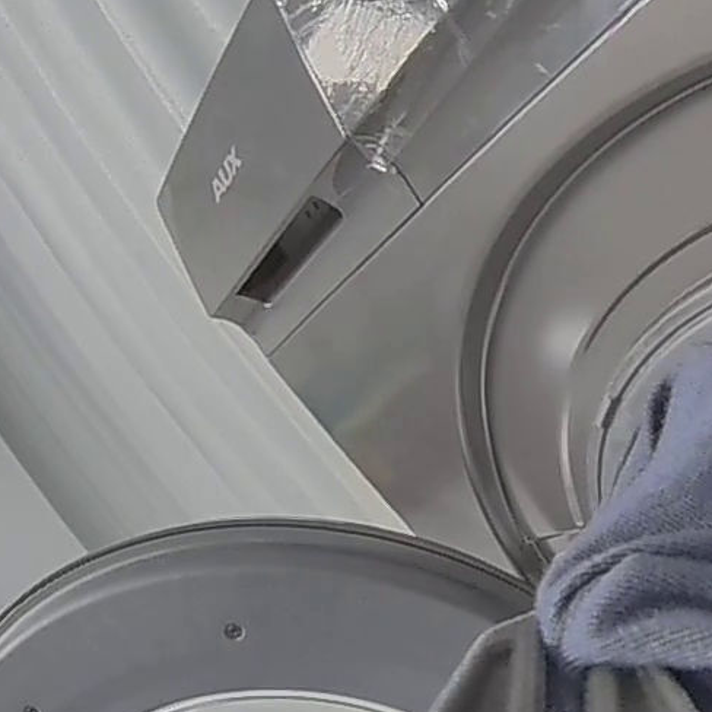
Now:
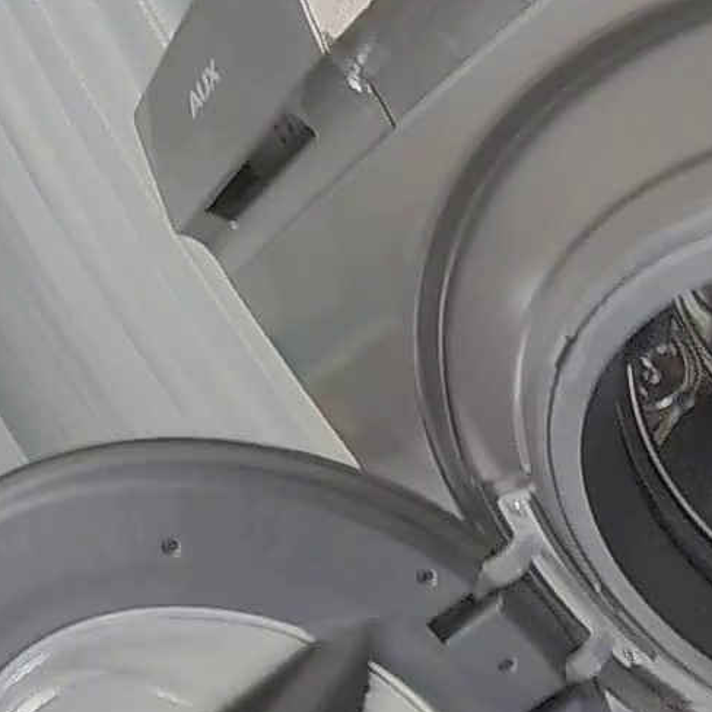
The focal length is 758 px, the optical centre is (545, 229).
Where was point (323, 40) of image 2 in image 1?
[343, 124]
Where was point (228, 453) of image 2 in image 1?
[282, 533]
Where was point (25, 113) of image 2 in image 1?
[44, 192]
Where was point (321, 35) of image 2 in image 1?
[341, 119]
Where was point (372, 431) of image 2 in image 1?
[423, 501]
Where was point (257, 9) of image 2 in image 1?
[274, 96]
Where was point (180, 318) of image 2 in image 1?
[213, 384]
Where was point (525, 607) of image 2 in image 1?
hidden
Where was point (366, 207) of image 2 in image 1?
[400, 284]
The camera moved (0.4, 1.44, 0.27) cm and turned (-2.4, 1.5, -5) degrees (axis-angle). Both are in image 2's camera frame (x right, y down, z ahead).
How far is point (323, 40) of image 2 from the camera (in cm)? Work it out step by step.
Match in image 1: (343, 124)
Lens distortion: too large to triangulate
Depth ≈ 29.0 cm
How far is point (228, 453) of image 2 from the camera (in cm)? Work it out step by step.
Match in image 1: (282, 533)
Lens distortion: too large to triangulate
Depth ≈ 36.0 cm
